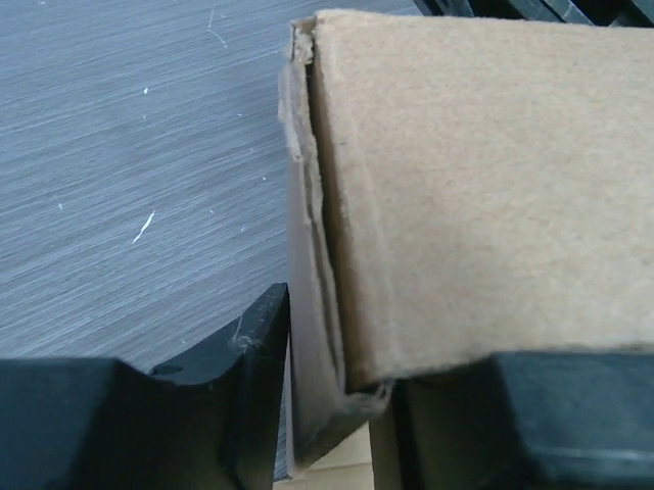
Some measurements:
distance from point (1, 189) to point (476, 295)?
[A] 12 in [B] 6 in [C] 8 in
-> A
Is point (1, 189) less than 4 in from the camera?
[A] No [B] Yes
-> A
How far is point (476, 295) from me, looking through this camera?
[A] 2 in [B] 4 in
-> A
Could you estimate how far point (216, 321) is from the camera?
[A] 5 in [B] 9 in [C] 3 in
-> B
By how much does the camera's distance to point (106, 34) exceed its distance to point (411, 36)?
[A] 5 in [B] 10 in
-> B
